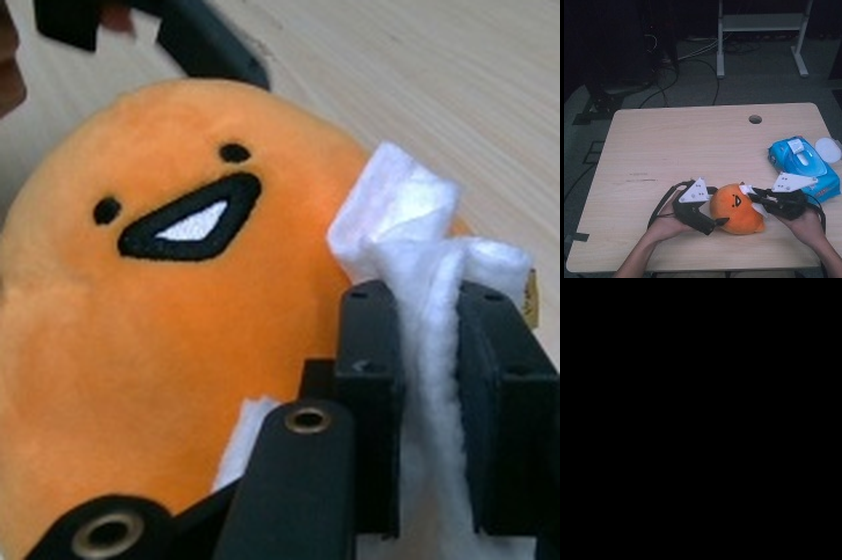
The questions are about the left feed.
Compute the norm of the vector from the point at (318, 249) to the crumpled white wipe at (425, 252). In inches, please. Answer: 0.8 in
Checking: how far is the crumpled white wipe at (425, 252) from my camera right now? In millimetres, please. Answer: 100 mm
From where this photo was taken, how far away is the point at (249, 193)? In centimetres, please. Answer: 12.4 cm
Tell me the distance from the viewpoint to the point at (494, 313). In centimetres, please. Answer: 8.4 cm
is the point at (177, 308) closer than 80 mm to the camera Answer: No
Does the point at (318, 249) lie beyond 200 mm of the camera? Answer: No
